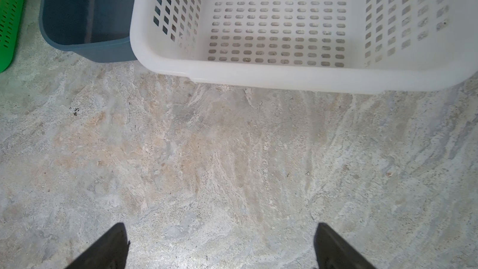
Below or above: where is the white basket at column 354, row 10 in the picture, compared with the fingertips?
Above
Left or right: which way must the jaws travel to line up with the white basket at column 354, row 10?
Right
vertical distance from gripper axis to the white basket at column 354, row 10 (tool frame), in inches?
Up by 3.4 in
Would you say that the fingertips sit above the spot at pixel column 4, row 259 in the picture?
Yes
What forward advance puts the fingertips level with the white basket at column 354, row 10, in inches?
8.3 in
